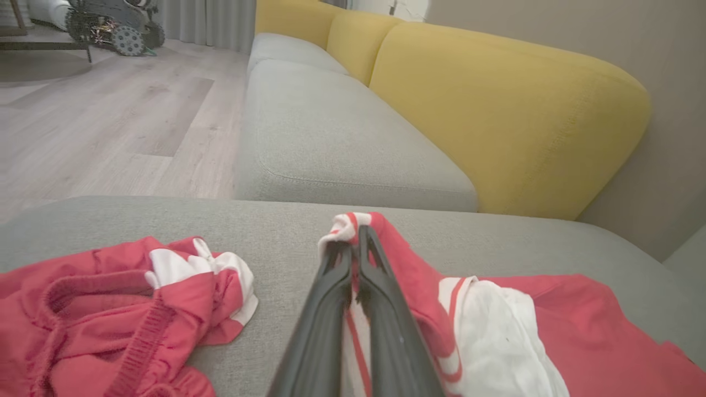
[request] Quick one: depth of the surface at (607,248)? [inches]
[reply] Approx. 19.5 inches
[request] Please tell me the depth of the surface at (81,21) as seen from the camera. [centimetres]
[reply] Approx. 184.4 centimetres
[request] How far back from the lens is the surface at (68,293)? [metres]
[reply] Approx. 0.169 metres
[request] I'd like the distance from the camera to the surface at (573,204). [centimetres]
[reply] Approx. 70.7 centimetres
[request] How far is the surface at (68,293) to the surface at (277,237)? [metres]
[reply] Approx. 0.171 metres
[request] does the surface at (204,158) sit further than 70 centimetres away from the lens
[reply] Yes
